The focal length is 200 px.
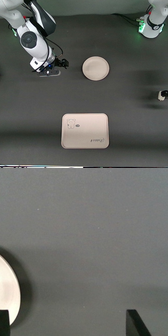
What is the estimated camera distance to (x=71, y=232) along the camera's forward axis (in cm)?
34.6

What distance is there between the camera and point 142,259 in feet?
1.136

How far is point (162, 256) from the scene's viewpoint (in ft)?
1.120

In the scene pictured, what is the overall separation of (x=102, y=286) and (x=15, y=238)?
0.600ft

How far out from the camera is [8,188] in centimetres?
33.6

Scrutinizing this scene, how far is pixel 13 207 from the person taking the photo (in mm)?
345

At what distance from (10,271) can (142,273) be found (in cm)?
24.3

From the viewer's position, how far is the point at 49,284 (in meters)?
0.380

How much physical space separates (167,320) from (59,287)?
8.20 inches

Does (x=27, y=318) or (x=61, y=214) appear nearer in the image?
(x=61, y=214)

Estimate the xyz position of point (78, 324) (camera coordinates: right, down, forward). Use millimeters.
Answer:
(-12, 145, 399)

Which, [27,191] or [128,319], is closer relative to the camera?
[128,319]

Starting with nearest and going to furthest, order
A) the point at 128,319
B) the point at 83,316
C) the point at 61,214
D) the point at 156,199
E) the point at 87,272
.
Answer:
the point at 128,319
the point at 156,199
the point at 61,214
the point at 87,272
the point at 83,316

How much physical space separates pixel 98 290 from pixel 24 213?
0.631ft

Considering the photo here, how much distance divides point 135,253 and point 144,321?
0.136 metres

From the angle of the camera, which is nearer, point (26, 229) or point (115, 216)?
point (115, 216)

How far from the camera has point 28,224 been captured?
35.1cm

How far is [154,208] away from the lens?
12.61 inches

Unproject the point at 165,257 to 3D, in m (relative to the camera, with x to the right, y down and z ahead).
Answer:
(0.138, 0.009, 0.341)

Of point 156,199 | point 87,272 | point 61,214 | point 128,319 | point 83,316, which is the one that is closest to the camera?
point 128,319

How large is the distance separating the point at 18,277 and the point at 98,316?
0.566 ft

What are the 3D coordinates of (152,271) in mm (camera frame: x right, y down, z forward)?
(119, 34, 351)

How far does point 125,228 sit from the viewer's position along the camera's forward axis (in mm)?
334
